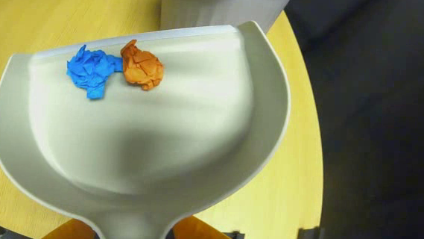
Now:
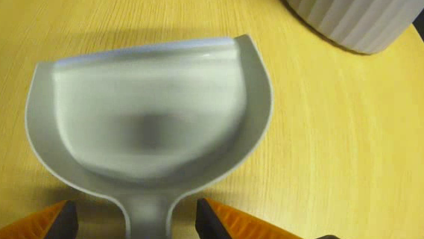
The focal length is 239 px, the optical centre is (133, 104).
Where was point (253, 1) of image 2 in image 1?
hidden
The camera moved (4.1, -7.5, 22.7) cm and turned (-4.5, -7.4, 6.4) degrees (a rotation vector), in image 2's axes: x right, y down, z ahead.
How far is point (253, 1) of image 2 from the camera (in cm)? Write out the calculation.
Same point in image 1: hidden, so can't triangulate
Estimated depth ≈ 23.1 cm
